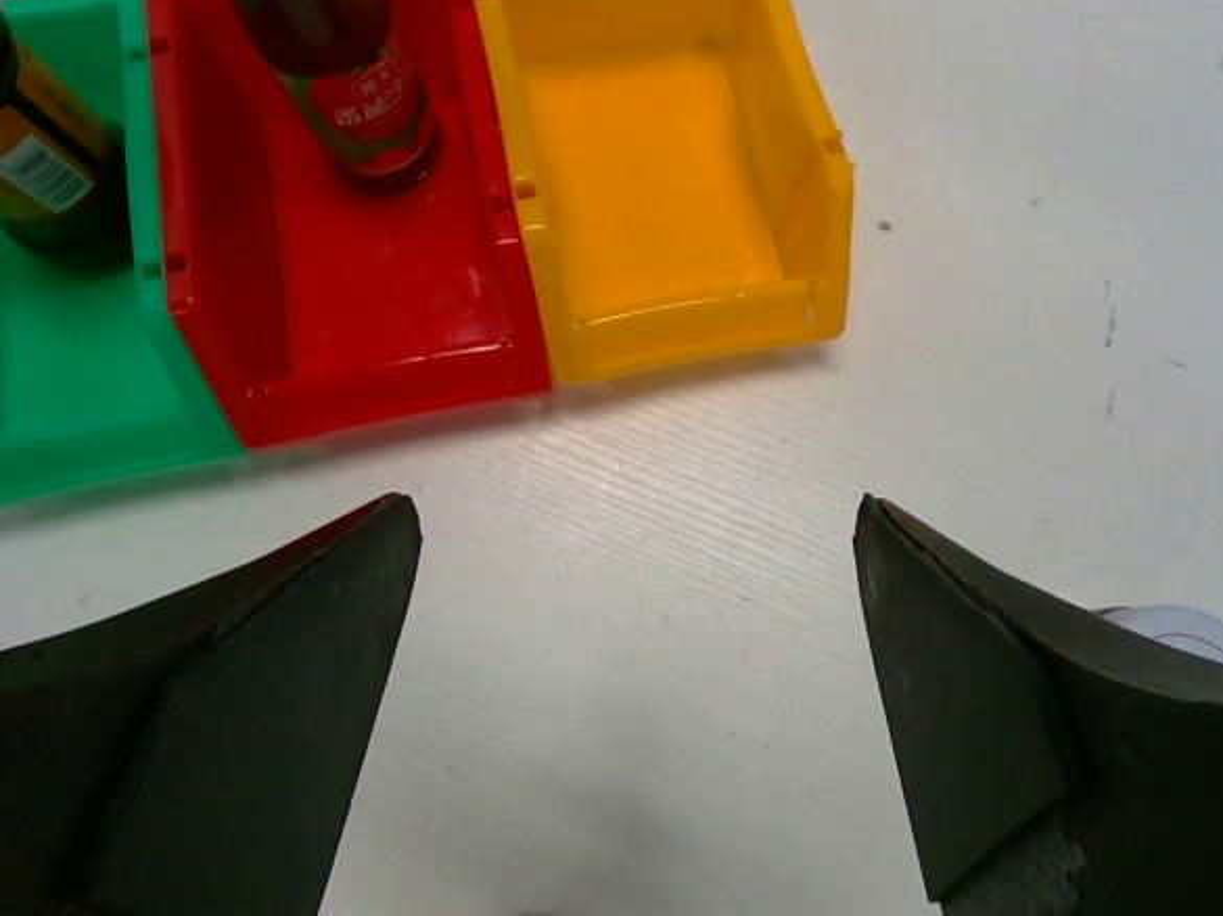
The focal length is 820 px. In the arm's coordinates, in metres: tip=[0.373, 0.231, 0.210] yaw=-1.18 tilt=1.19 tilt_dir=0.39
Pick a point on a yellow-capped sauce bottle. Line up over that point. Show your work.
Yellow-capped sauce bottle: at (63, 157)
Going straight down, the gripper lands at: (647, 609)
Gap right in the image: about -0.219 m
Gap up in the image: about 0.155 m
Image right, in the arm's axes = (cos(yaw), sin(yaw)) = (cos(-1.18), sin(-1.18)) = (0.381, -0.925)
Image up, in the arm's axes = (-sin(yaw), cos(yaw)) = (0.925, 0.381)
Move = gap right * image right + gap up * image up = -0.219 * (0.381, -0.925) + 0.155 * (0.925, 0.381) = (0.060, 0.262) m
New position = tip + move = (0.373, 0.231) + (0.060, 0.262) = (0.433, 0.493) m
Distance to move = sqrt(0.060^2 + 0.262^2) = 0.269 m
Lined up to begin with (within 0.02 m)? 0.269 >= 0.02, so no
